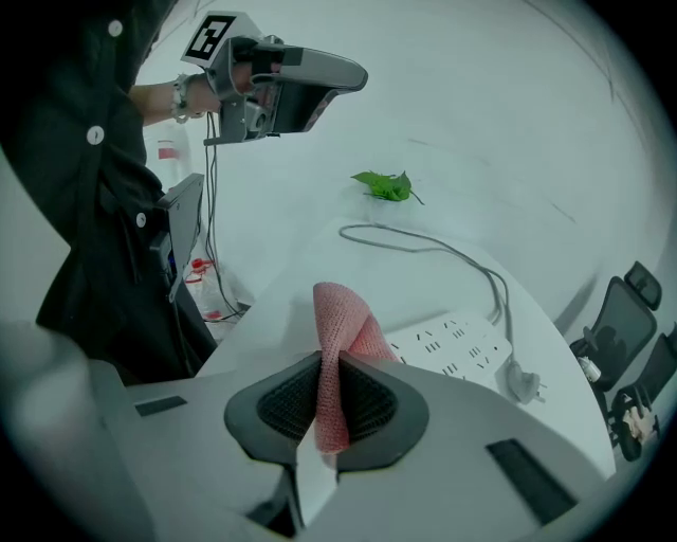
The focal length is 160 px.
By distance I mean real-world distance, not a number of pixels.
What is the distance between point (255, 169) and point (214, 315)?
760 millimetres

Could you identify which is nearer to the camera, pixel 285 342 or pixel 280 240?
pixel 285 342

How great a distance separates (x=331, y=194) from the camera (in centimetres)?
57.2

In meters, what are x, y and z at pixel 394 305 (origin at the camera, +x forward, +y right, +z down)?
(0.217, 0.080, 0.046)

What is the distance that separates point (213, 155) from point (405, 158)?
0.86 m

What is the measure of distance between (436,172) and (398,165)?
13.8 cm

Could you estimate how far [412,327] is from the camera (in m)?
0.15

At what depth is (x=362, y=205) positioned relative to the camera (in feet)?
1.86

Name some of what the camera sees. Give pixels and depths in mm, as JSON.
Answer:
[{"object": "pink cloth", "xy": [341, 319], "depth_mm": 113}]

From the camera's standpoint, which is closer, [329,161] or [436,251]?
[436,251]

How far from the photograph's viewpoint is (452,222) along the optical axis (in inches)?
20.65

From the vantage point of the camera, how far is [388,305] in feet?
0.71

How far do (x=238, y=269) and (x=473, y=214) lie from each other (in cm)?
120.7

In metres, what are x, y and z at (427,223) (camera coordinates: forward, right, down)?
(0.552, 0.346, -0.187)

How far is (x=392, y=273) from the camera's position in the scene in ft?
0.95

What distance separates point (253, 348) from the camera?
141 mm

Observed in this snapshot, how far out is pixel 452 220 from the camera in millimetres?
521

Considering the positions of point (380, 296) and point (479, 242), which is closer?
point (380, 296)
